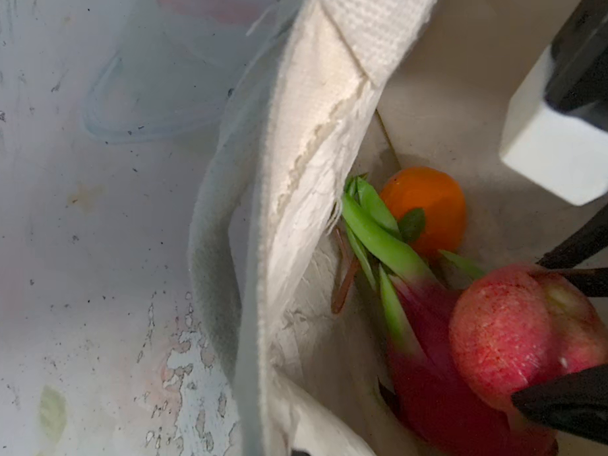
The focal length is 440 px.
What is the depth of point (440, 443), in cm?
21.7
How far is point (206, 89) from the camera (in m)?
0.355
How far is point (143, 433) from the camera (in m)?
0.278
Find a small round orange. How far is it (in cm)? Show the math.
Pixel: (419, 188)
Edge pixels: (404, 168), (457, 248)
Span in pixels = √((457 - 404)² + (248 - 168)²) = 96 px
Physical span ≈ 5.5 cm
Distance from the camera = focal length × physical span / span in pixels = 440 × 5.5 / 96 = 25.2 cm
